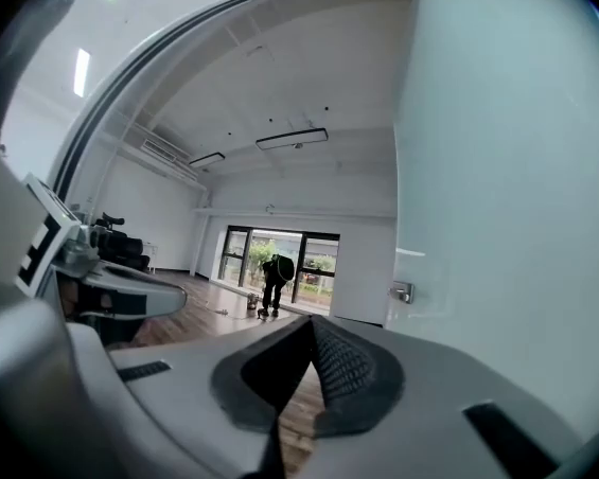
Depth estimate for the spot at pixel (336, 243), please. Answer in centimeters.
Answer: 346.4
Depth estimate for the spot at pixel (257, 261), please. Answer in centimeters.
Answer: 432.6
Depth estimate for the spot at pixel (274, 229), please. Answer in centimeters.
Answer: 408.3
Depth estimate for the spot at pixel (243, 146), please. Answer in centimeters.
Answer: 330.7
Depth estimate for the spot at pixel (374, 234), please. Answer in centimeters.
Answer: 295.1
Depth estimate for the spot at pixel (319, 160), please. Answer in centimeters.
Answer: 330.9
